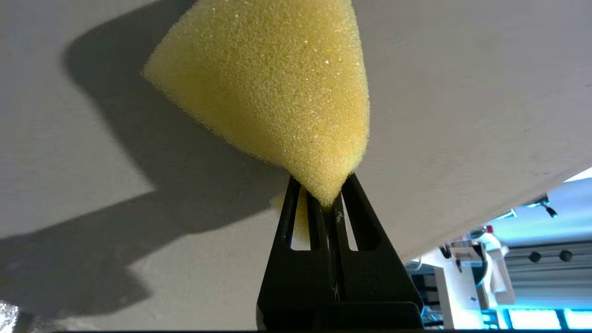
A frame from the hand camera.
> Please determine how far apart the spot at (531, 242) and the spot at (540, 258) are. Report lengths in metres. Number only.
0.19
> I want to know how far the spot at (548, 241) is from the camera. Report lengths in metres. Number only.
3.48
> For this image, determine the depth of the spot at (531, 242). Report lengths in metres. Number only.
3.57
> what is distance of the spot at (567, 265) to the camera
Report lengths in metres. Number only.
3.35
